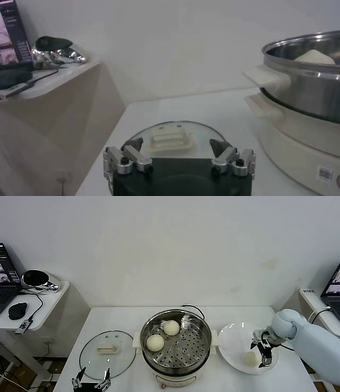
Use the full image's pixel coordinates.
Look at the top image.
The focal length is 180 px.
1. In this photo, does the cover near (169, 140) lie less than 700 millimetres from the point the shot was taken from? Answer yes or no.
yes
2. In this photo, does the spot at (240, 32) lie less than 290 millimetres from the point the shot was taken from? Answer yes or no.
no
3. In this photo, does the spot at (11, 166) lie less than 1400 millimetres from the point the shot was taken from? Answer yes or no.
yes
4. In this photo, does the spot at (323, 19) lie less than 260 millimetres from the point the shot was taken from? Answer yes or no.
no
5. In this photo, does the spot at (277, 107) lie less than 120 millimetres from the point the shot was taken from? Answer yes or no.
no
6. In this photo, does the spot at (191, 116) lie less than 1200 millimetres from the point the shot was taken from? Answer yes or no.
yes
